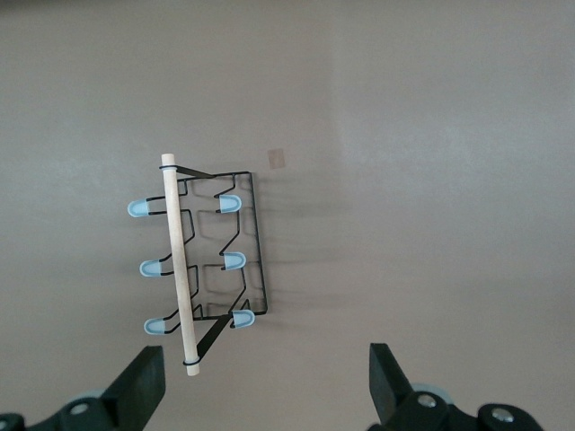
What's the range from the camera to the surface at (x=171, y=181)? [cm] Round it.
38 centimeters

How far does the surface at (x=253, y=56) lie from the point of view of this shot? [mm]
539 millimeters

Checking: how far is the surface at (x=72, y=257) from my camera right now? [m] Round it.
0.57 meters

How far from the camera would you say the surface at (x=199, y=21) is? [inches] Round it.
21 inches

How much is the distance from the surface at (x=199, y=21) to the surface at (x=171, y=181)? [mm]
315 millimeters

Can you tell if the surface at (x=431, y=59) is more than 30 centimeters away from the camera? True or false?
true

